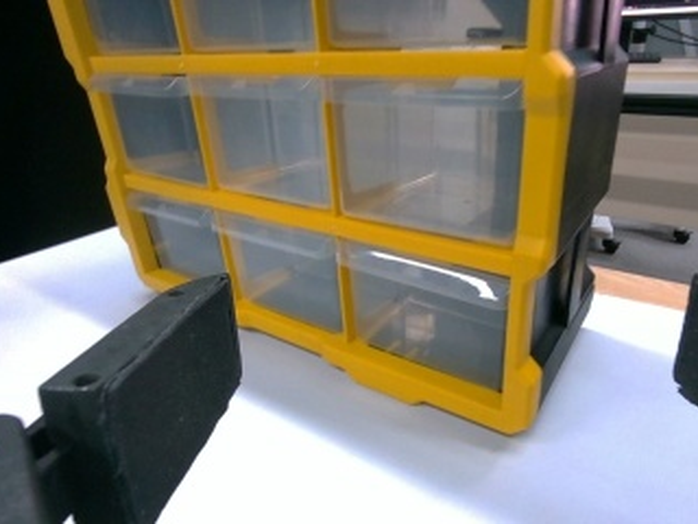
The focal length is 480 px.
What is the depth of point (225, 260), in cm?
38.2
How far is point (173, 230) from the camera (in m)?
0.418
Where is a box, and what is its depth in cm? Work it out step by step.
Position in the image: (428, 134)
Endpoints: (427, 81), (427, 230)
Size in the image = 230 - 81 = 149 px
Physical size ~ 7.8 cm
Depth = focal length * physical size / size in the image = 480 * 7.8 / 149 = 25.1 cm
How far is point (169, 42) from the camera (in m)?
0.326
